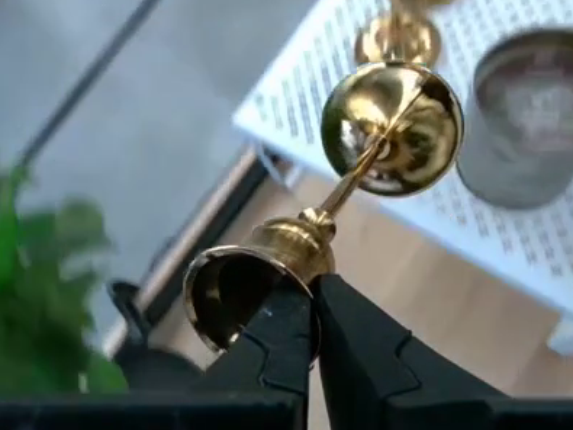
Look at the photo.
which farther the spot at (537, 180) or the spot at (155, 102): The spot at (155, 102)
farther from viewpoint the spot at (389, 131) vs the spot at (192, 100): The spot at (192, 100)
the spot at (572, 192) distance from lens: 31.4 centimeters
the spot at (488, 163) distance from viewpoint: 28.8 centimeters
the spot at (154, 95) camera range: 174.9 centimeters
